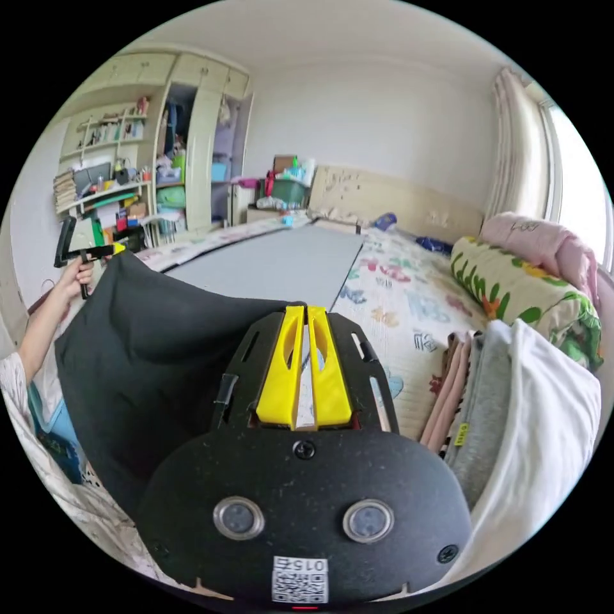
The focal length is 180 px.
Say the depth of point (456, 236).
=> roughly 169.3 centimeters
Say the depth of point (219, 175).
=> roughly 230.8 centimeters
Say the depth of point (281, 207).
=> roughly 195.0 centimeters
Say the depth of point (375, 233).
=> roughly 158.4 centimeters
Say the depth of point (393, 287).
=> roughly 59.2 centimeters
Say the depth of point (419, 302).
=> roughly 53.9 centimeters
